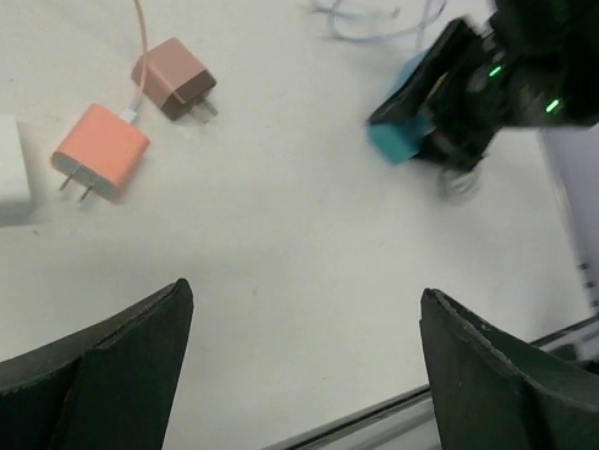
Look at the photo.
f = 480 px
spatial distance the surface at (x=94, y=329) to the surface at (x=235, y=108): 31.9 centimetres
the surface at (x=69, y=345) depth value: 9.6 centimetres
the surface at (x=94, y=329) camera depth: 10.6 centimetres
the surface at (x=302, y=84) depth from viewpoint: 45.4 centimetres
camera depth of the surface at (x=235, y=108): 40.2 centimetres
